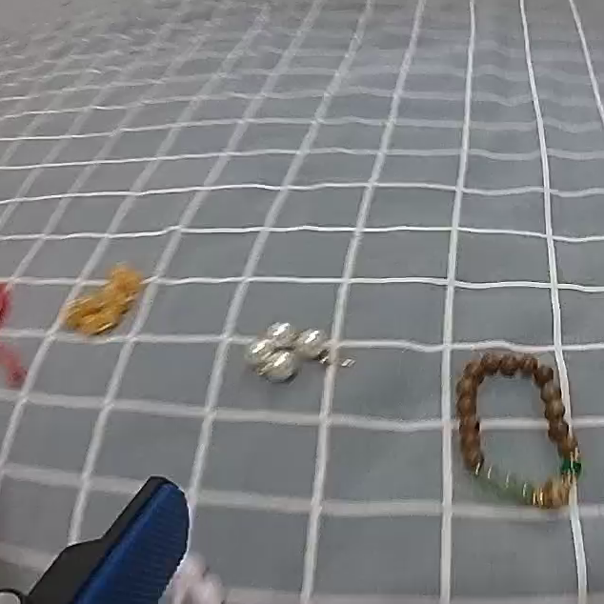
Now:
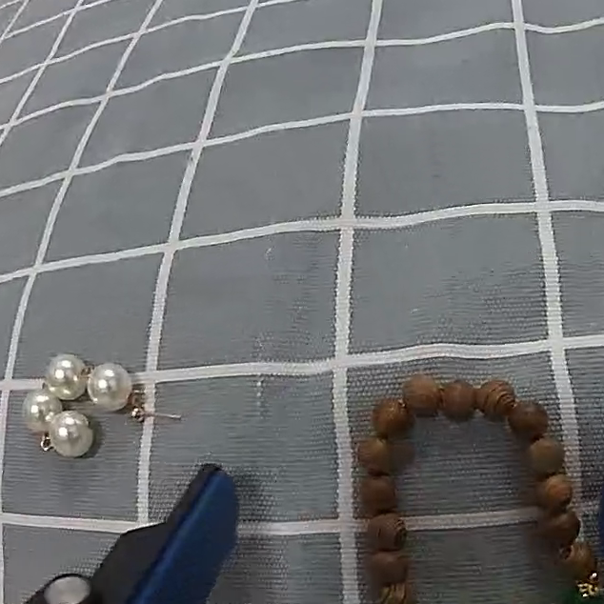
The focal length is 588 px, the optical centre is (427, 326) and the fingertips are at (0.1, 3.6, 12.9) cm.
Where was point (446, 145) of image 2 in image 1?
[505, 251]
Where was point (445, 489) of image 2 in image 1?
[499, 407]
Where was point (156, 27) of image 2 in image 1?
[315, 150]
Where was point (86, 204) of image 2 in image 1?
[280, 249]
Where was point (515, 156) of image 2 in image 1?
[541, 261]
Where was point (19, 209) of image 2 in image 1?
[223, 242]
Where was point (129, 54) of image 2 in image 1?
[297, 164]
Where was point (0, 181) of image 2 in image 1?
[204, 223]
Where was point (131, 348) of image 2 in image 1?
[322, 327]
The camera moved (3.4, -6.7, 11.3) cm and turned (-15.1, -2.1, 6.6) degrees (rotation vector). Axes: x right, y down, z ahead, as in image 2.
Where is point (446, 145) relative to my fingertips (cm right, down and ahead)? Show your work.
In image 1: (505, 251)
Lens distortion: small
Without the rotation = (505, 251) rotated by (15.1, 2.1, -6.6) degrees = (514, 73)
Shift in y = 73 - 145 = -72 px
Pixels from centre = 73 - 326 = -253 px
Depth = (focal length * move down - pixels from centre * move ahead) / shift = (588 * (-6.7) - (-253) * 11.3) / (-72) = (-3939.6 - (-2858.9)) / (-72) = -1080.7 / (-72) = 15.0 cm
Right of the camera ≈ 0.5 cm
Down from the camera ≈ -4.8 cm
From the fingertips = (right, down, depth) - fingertips = (0.5, -4.8, 15.0) - (0.1, 3.6, 12.9) = (0.4, -8.4, 2.1) cm
Between the fingers? no
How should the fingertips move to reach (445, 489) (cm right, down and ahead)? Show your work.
In image 1: (499, 407)
Lens distortion: small
Without the rotation = (499, 407) rotated by (15.1, 2.1, -6.6) degrees = (521, 241)
Shift in y = 241 - 489 = -248 px
Pixels from centre = 241 - 326 = -85 px
Depth = (focal length * move down - pixels from centre * move ahead) / shift = (588 * (-6.7) - (-85) * 11.3) / (-248) = (-3939.6 - (-960.5)) / (-248) = -2979.1 / (-248) = 12.0 cm
Right of the camera = (x - centre x) * depth / focal length = (445 - 427) * 12.0 / 588 = 0.4 cm
Down from the camera = (y - centre y) * depth / focal length = (489 - 326) * 12.0 / 588 = 3.3 cm
From the fingertips = (right, down, depth) - fingertips = (0.4, 3.3, 12.0) - (0.1, 3.6, 12.9) = (0.3, -0.3, -0.9) cm
Between the fingers? yes
